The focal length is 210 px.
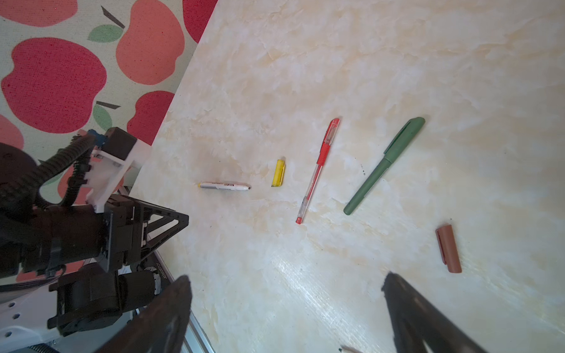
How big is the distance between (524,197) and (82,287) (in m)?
0.554

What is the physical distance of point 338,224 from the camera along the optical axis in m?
0.280

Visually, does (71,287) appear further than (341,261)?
Yes

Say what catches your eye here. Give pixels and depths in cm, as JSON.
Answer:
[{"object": "red pen", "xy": [318, 170], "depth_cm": 30.5}, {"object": "maroon cap", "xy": [448, 248], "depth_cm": 21.2}, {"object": "green pen", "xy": [383, 167], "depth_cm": 25.6}]

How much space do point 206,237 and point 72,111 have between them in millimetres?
413

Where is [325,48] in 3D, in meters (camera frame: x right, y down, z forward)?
(0.070, -0.194, 0.335)

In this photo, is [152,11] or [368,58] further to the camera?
[152,11]

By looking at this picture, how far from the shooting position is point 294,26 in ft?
1.234

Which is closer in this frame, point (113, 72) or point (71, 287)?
point (71, 287)

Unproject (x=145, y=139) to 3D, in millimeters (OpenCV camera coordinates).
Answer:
(-391, -101, 607)

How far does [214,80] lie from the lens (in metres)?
0.470

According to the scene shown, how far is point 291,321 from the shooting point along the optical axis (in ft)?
0.955

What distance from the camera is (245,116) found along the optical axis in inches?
15.76

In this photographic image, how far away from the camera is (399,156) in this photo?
25.6 cm

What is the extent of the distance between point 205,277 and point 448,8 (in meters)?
0.517

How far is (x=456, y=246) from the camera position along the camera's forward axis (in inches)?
8.49

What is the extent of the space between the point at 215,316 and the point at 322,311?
0.190 metres

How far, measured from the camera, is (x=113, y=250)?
21.1 centimetres
